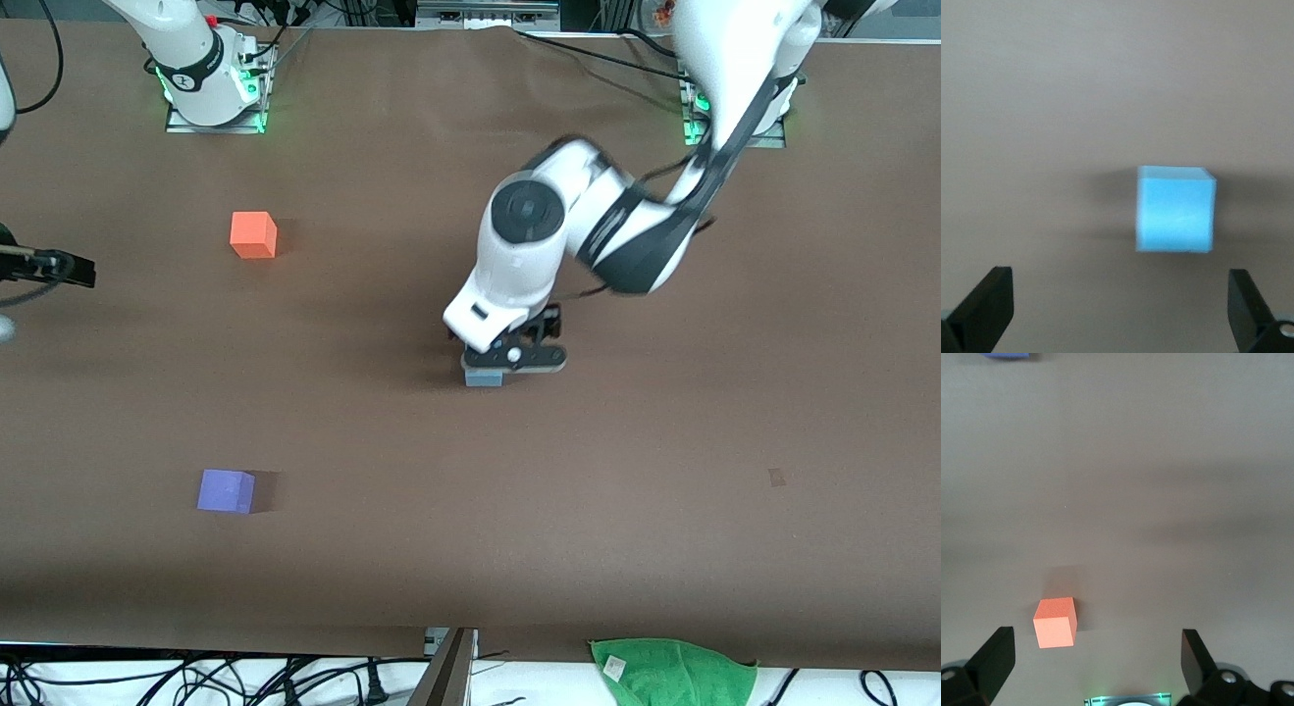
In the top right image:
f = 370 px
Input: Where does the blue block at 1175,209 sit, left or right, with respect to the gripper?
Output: Right
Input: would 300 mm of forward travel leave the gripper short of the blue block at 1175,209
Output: No
